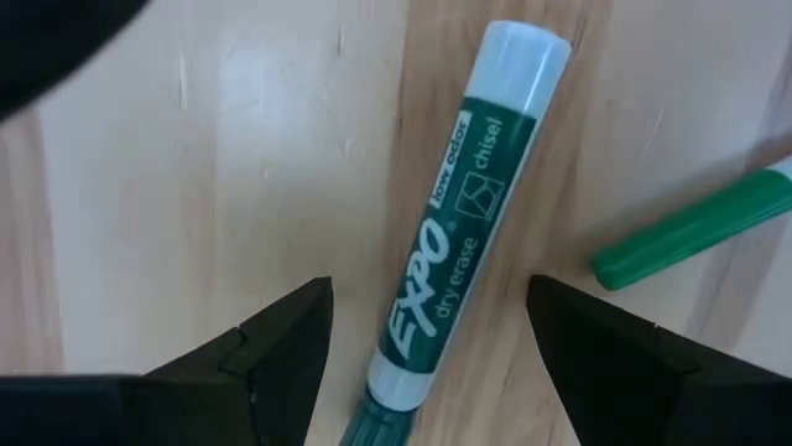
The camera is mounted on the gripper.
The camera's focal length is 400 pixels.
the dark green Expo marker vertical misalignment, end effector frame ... 2.4 centimetres up
